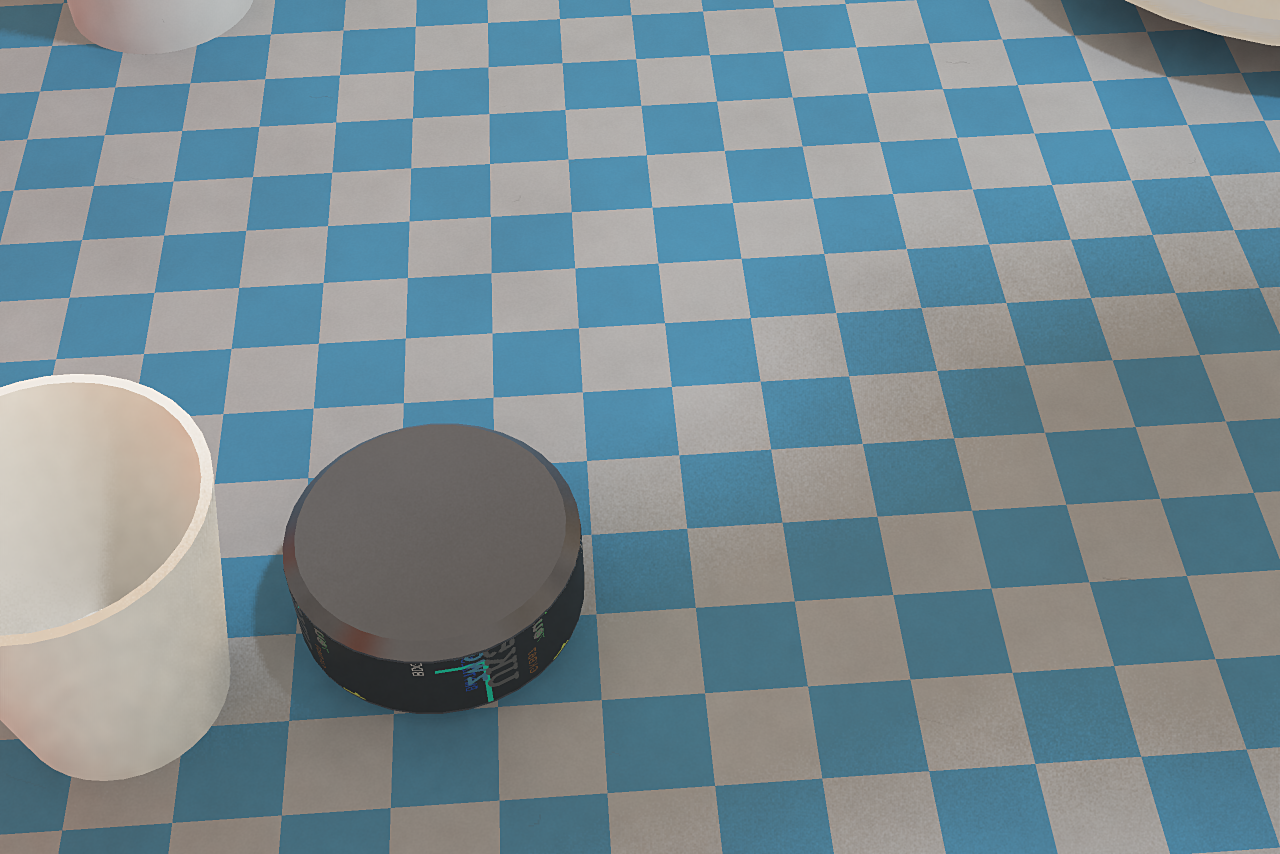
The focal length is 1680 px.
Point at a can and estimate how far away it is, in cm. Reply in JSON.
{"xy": [436, 567], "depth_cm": 46.7}
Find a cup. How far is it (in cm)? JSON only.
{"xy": [86, 549], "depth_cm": 48.2}
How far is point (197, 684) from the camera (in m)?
0.452
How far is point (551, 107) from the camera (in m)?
0.654
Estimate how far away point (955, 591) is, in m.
0.502
